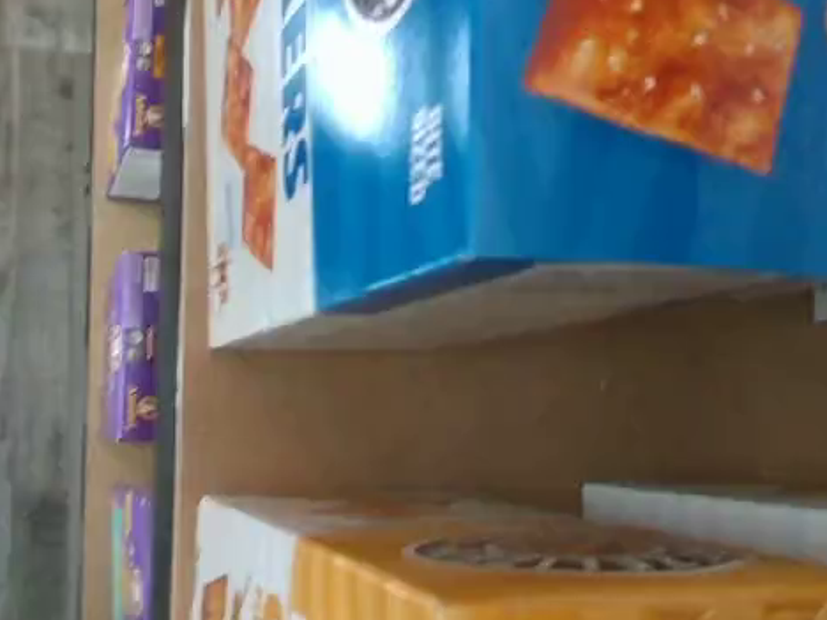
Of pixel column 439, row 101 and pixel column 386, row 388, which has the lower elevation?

Pixel column 386, row 388

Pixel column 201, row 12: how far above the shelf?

0 millimetres

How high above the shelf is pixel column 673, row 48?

219 millimetres

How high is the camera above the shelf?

332 millimetres

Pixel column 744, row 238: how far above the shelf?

218 millimetres

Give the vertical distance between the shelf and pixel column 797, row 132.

219 millimetres

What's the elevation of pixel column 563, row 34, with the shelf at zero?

217 millimetres

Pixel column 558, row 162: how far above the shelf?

216 millimetres

